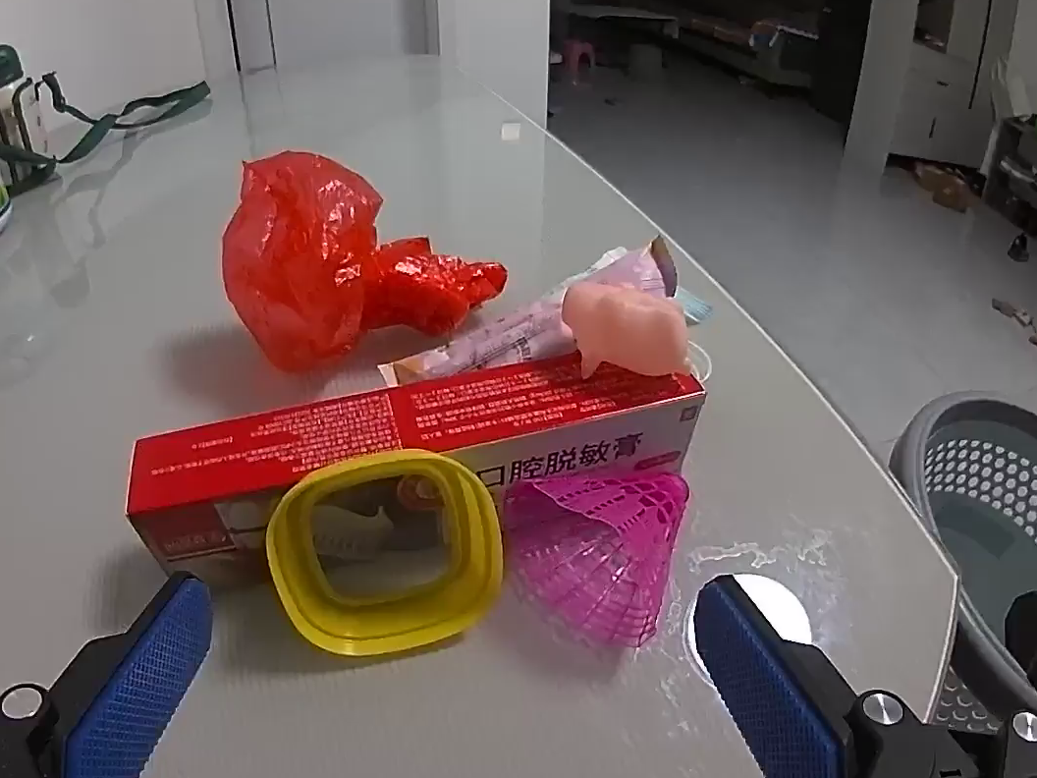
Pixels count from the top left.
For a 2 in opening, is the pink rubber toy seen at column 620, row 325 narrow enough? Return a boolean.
True
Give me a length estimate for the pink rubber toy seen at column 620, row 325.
Somewhere around 1.6 in.
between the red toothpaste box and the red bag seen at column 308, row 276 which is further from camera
Looks like the red bag.
